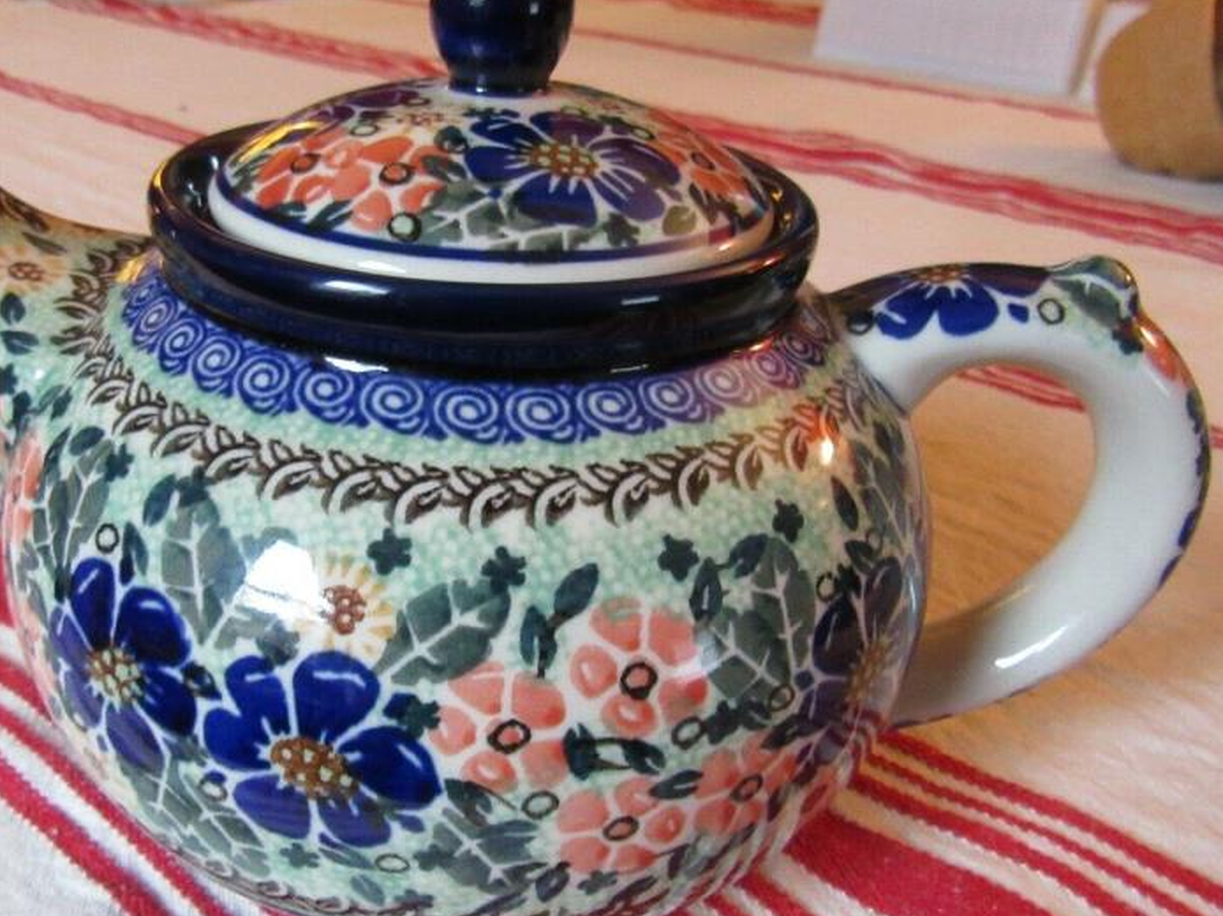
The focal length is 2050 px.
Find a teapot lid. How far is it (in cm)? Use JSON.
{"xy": [492, 159], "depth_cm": 35.9}
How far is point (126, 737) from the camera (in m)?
0.357
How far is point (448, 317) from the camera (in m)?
0.343
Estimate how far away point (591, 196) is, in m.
0.356
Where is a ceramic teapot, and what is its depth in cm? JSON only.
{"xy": [485, 483], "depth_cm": 34.2}
